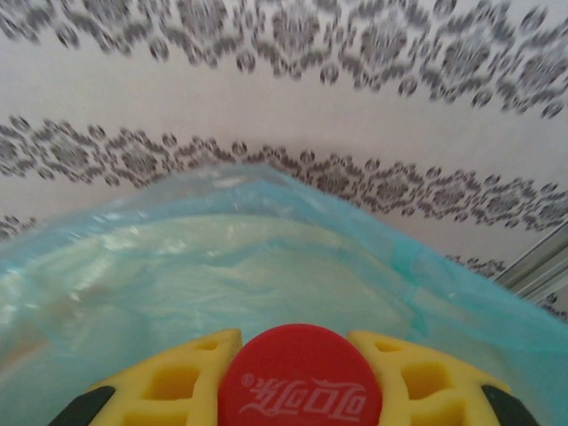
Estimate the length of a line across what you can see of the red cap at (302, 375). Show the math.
Actual size ≈ 2.8 cm
Endpoints: (225, 375), (373, 375)
Size in the image = 373 − 225 = 148 px
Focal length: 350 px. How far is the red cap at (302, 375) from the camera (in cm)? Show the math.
Depth = focal length × actual size ÷ size in the image = 350 × 2.8 ÷ 148 = 6.6 cm
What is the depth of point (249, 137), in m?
0.292
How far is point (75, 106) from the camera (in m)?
0.268
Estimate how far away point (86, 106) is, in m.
0.268
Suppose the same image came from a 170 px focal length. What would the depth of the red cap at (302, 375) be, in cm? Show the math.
Depth = focal length × actual size ÷ size in the image = 170 × 2.8 ÷ 148 = 3.2 cm
